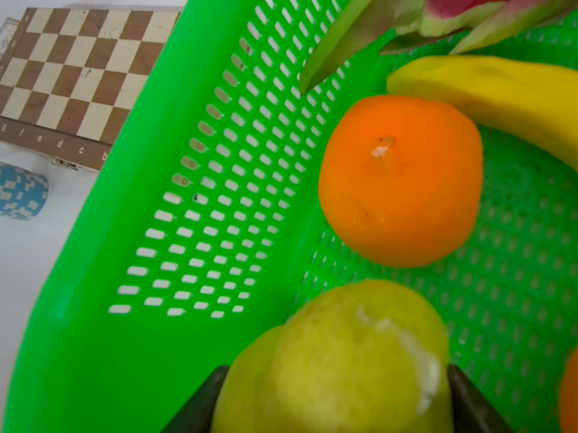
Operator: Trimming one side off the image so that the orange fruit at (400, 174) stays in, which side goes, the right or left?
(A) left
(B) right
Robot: (A)
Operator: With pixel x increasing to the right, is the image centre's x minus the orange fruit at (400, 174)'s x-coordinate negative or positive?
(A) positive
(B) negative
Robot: (B)
